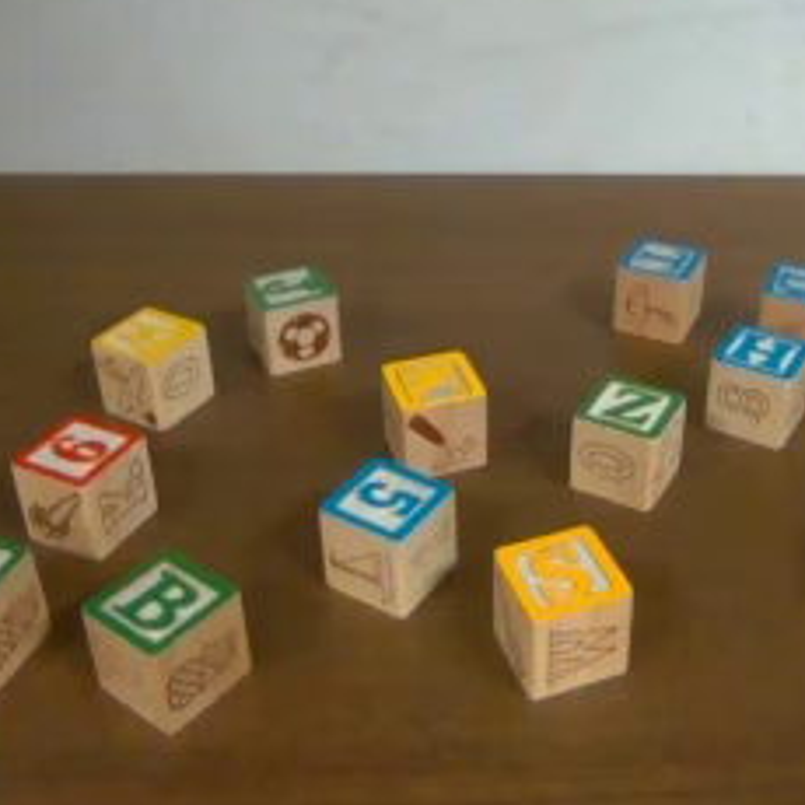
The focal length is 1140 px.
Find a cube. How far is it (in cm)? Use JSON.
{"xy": [166, 628], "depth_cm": 29.3}
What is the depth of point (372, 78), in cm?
59.7
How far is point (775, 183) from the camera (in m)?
0.62
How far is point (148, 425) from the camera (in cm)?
42.1
